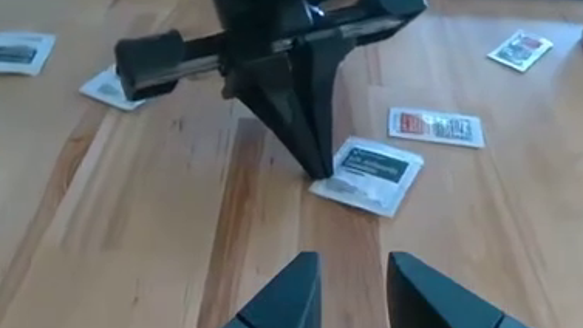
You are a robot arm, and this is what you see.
(1) Does point 282,311 appear deeper in the image than point 348,201?
Solution: nope
(2) how far away is point 512,263 from the camera in this shot
Solution: about 25.7 cm
(3) Say the depth of point 294,129.
Solution: about 29.0 cm
(4) Can you tell how far point 11,105 is from the camera?
Solution: about 33.8 cm
(5) Quick one: depth of point 402,164?
Solution: about 30.9 cm
